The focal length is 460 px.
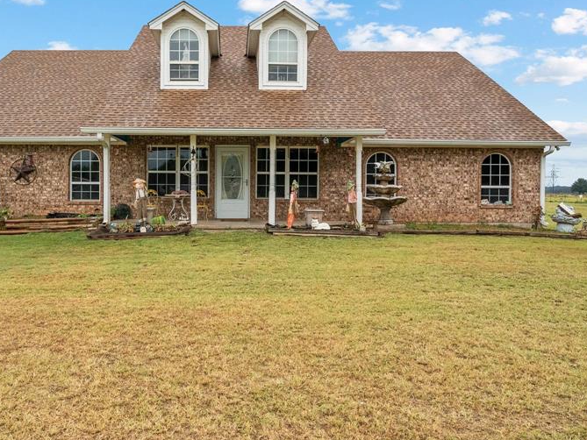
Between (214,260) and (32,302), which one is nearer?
(32,302)

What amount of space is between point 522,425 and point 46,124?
14.8m

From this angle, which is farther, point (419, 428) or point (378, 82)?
point (378, 82)

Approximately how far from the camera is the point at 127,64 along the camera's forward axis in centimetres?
1529

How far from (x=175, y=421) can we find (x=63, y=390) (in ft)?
3.57

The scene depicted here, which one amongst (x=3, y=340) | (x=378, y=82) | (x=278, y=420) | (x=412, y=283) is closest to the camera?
(x=278, y=420)

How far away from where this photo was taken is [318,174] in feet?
49.4

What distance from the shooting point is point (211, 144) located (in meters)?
14.5

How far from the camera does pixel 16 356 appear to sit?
14.1 feet

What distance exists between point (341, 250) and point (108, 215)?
6.60m

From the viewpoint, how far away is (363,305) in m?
6.43

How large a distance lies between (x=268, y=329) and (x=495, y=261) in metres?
6.31

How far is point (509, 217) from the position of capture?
15969 mm

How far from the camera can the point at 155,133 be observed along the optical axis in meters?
12.1

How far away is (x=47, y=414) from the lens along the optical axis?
3313mm

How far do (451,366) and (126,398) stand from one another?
9.51ft

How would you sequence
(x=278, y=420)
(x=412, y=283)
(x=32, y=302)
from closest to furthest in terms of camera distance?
1. (x=278, y=420)
2. (x=32, y=302)
3. (x=412, y=283)

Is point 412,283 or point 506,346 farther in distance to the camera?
point 412,283

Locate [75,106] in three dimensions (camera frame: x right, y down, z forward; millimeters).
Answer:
(-7437, -3895, 14913)

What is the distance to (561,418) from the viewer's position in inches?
150

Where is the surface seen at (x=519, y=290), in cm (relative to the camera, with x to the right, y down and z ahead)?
(338, 105, 766)

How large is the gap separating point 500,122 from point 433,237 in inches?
220

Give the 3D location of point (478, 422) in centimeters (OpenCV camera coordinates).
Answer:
(131, 145, 365)
